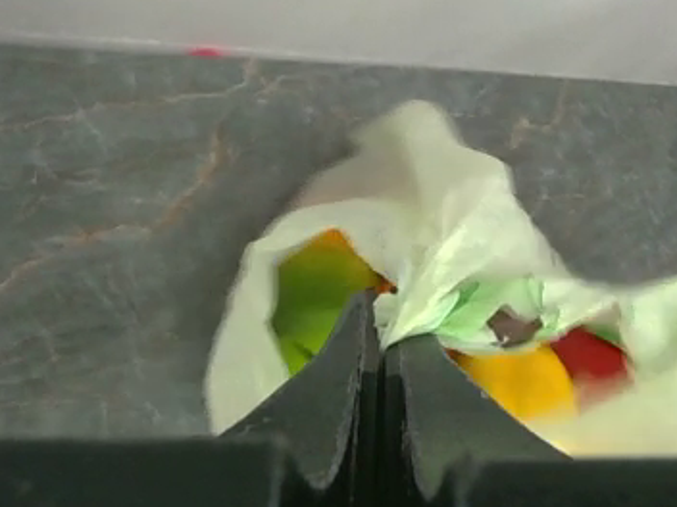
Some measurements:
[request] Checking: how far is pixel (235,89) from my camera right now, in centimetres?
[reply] 49.8
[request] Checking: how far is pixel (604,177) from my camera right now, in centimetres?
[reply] 65.7
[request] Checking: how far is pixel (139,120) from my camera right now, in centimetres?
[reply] 46.2
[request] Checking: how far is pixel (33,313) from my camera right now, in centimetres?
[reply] 40.9
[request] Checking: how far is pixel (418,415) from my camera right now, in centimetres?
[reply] 8.5
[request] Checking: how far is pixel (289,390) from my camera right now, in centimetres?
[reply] 9.5
